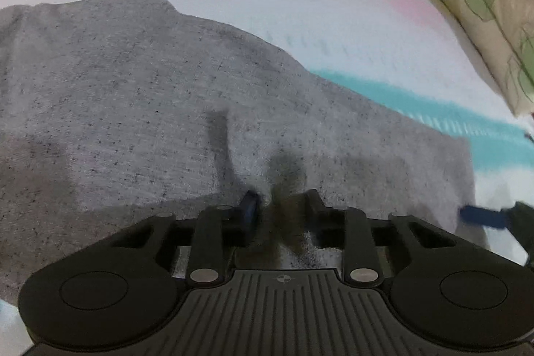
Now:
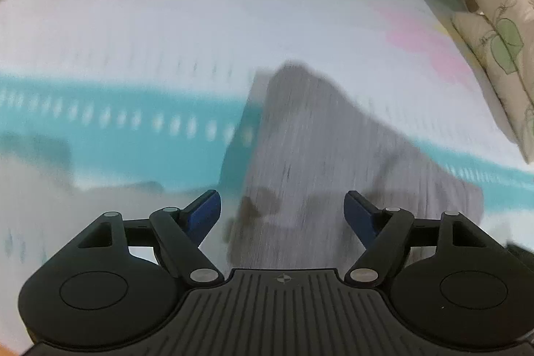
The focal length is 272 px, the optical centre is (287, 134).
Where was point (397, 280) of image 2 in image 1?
on the gripper
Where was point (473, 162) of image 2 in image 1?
[458, 113]
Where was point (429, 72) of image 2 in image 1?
[395, 15]
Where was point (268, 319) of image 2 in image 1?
on the gripper
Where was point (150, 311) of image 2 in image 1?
on the gripper
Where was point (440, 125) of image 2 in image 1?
[414, 70]
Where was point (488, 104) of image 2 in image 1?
[465, 53]
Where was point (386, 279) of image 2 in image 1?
on the gripper
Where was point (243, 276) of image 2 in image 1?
on the gripper
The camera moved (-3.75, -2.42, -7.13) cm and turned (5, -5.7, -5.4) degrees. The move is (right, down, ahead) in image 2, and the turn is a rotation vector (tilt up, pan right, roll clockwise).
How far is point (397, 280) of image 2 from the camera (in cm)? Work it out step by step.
Same point in image 1: it moves with the camera, so can't triangulate
Depth ≈ 5.7 cm
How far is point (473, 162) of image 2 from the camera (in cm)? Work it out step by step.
Same point in image 1: (458, 113)
Lens distortion: too large to triangulate
Depth ≈ 36.8 cm
